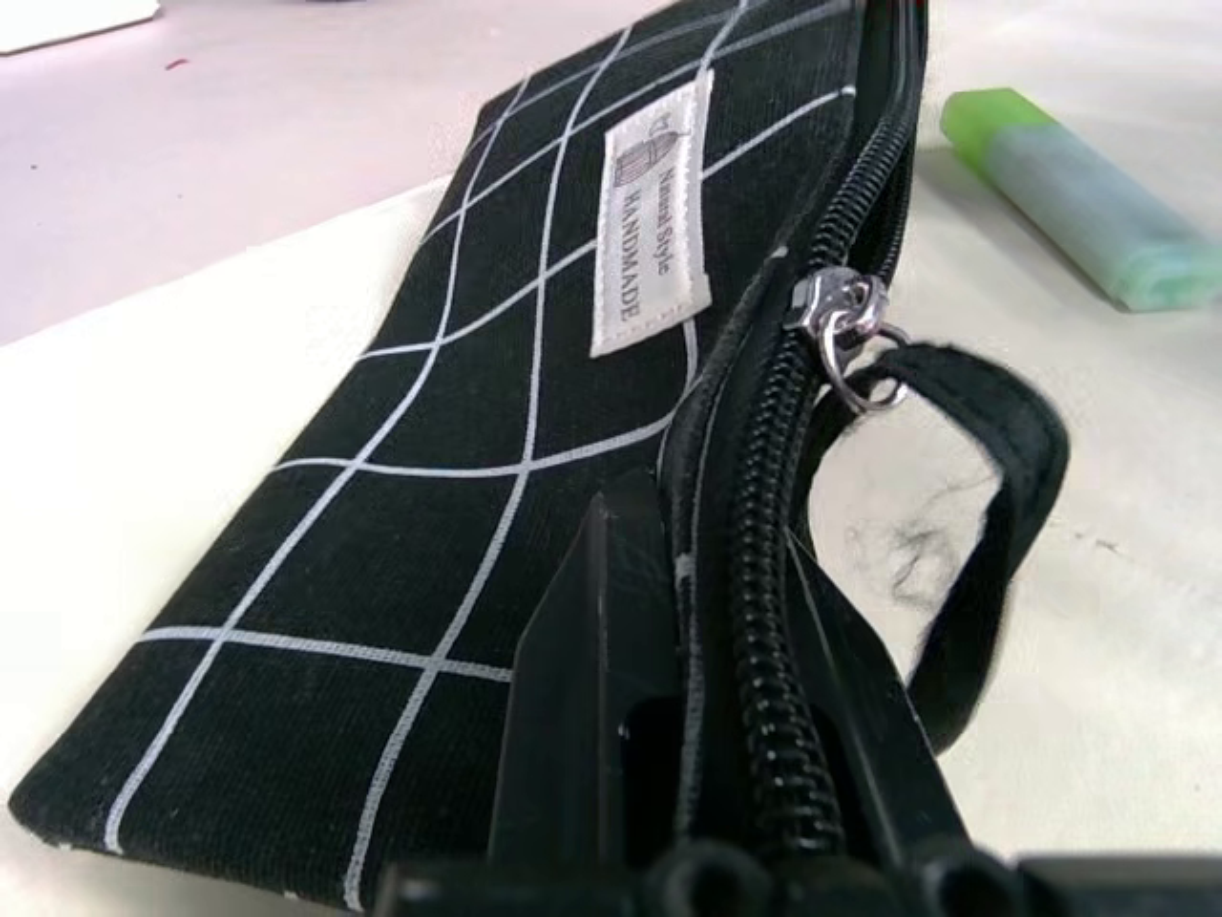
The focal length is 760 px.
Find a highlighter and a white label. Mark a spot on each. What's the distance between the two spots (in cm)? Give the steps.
Highlighter: at (1135, 247), depth ≈ 20.3 cm
White label: at (652, 285), depth ≈ 13.4 cm
Difference in the image plane ≈ 13.9 cm
Depth difference = 20.3 - 13.4 = 6.9 cm
Total distance = sqrt(difference in the image plane^2 + depth difference^2) = sqrt(13.9^2 + 6.9^2) = 15.5 cm
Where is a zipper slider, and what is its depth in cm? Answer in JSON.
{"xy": [837, 306], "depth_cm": 8.2}
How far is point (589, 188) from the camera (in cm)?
16.7
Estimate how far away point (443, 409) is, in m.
0.156
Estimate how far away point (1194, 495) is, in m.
0.170
